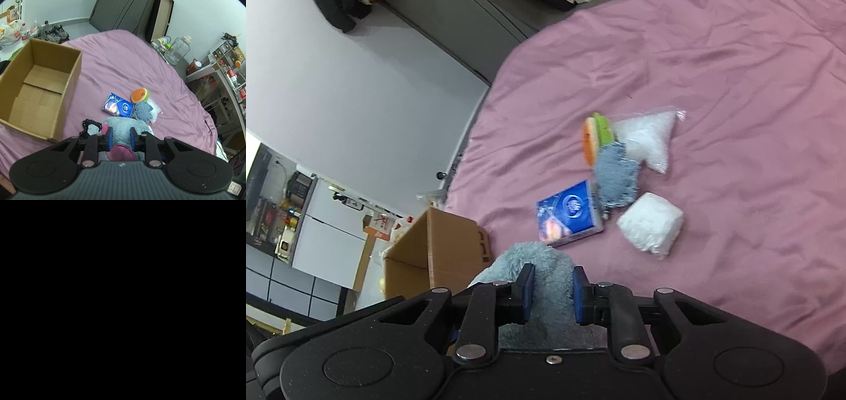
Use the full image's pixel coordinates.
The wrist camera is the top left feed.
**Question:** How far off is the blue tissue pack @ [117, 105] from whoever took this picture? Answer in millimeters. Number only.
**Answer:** 283

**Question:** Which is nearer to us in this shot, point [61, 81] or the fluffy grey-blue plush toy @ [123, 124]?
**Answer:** fluffy grey-blue plush toy @ [123, 124]

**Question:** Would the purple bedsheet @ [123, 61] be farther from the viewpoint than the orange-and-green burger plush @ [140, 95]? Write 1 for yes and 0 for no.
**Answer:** 1

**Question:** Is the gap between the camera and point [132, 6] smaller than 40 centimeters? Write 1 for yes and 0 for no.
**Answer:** 0

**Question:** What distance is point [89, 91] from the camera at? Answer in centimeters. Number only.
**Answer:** 29.0

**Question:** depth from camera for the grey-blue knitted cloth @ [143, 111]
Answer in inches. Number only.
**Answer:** 11.5

